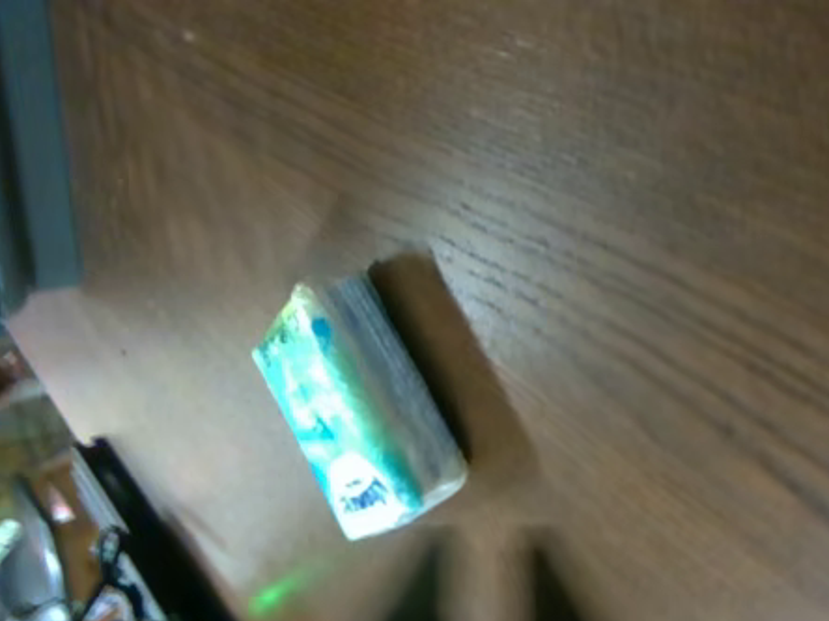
- For this image, determine the depth of the green packet @ (331, 360).
- 0.178 m
- Tell me how long the green packet @ (331, 360) is, end to end.
- 0.077 m
